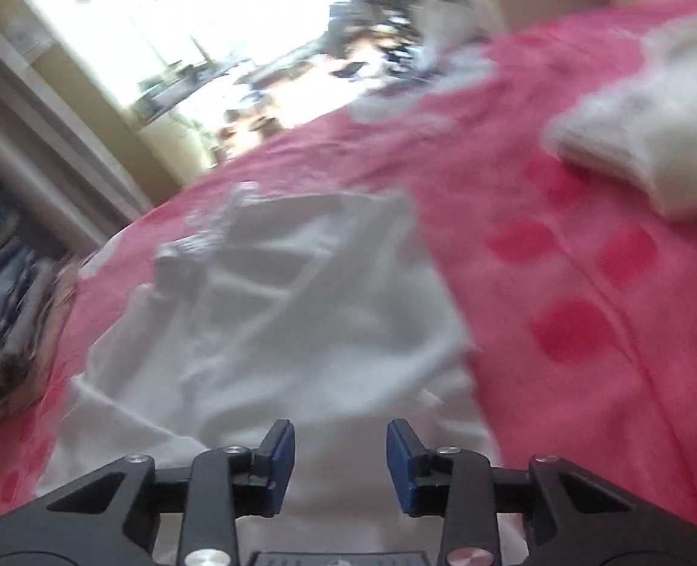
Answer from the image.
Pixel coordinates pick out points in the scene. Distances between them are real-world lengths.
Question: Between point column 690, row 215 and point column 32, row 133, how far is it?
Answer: about 175.6 centimeters

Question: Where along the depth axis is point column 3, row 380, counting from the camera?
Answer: about 45.7 centimeters

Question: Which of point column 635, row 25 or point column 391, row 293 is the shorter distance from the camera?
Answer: point column 391, row 293

